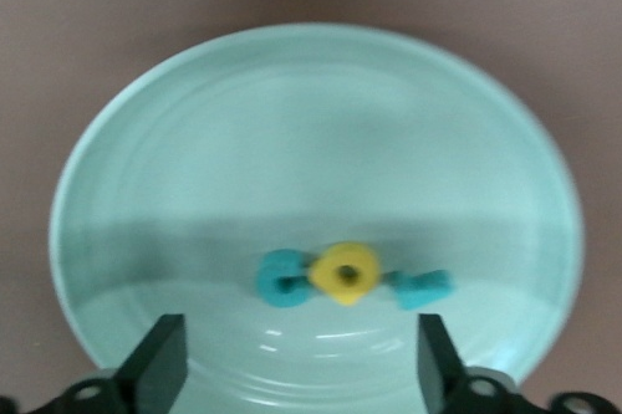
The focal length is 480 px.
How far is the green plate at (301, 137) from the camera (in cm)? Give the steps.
Actual span ≈ 19.1 cm
Edges: (51, 233), (581, 233)
Span in the image = 581 - 51 = 530 px
Distance = focal length × actual span / span in the image = 480 × 19.1 / 530 = 17.3 cm
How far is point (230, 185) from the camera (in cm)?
18.9
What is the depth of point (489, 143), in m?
0.176
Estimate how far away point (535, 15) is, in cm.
17.0
